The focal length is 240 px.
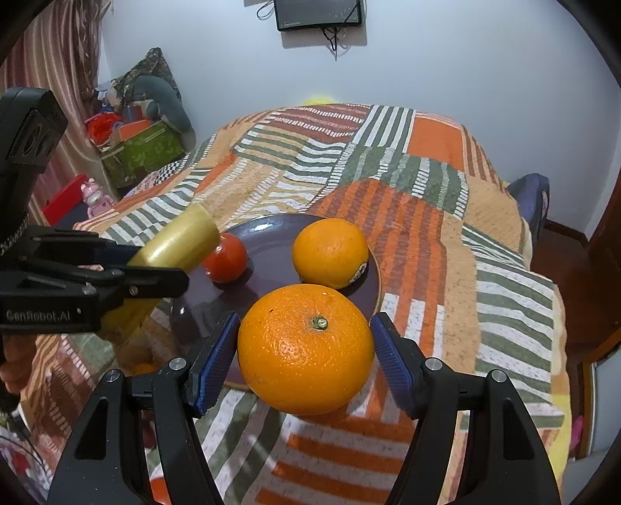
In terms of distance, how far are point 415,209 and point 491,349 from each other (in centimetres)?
20.7

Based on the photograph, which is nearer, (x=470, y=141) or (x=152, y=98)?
(x=470, y=141)

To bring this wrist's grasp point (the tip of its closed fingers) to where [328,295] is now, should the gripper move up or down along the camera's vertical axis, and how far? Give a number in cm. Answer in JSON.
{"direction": "up", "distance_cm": 1.9}

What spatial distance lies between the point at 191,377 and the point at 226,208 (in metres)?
0.293

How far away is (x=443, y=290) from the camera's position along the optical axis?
185 mm

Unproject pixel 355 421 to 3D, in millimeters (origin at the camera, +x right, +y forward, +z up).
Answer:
(33, 125, -105)

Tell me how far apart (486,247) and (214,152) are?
0.533m

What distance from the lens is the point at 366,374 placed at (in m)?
0.094

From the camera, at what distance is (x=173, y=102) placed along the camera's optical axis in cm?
108.5

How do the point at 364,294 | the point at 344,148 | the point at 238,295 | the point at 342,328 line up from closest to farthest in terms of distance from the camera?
the point at 342,328 < the point at 364,294 < the point at 238,295 < the point at 344,148

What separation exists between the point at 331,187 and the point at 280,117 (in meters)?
0.237

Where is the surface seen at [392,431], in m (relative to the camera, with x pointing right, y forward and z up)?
(0.058, 0.118, -0.112)

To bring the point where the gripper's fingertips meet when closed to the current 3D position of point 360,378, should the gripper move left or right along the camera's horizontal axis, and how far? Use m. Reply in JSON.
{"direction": "right", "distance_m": 0.023}

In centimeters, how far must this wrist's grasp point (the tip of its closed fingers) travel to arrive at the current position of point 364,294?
7.3

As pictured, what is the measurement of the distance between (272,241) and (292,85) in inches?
44.63

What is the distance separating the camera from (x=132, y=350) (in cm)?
15.8

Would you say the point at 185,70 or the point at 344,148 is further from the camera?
the point at 185,70

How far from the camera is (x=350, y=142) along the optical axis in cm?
39.6

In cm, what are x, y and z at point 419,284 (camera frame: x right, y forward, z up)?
(10.2, 19.4, -2.3)

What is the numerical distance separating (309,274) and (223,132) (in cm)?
45.2

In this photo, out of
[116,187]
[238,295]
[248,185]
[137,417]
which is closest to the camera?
[137,417]

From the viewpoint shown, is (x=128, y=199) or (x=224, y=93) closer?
(x=128, y=199)

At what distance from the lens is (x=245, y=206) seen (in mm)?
340

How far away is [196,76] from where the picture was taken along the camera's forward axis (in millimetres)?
1023

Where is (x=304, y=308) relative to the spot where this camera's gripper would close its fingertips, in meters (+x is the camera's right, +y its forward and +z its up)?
(-0.001, -0.030, 0.015)

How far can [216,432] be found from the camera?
0.415ft

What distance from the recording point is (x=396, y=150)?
36.6cm
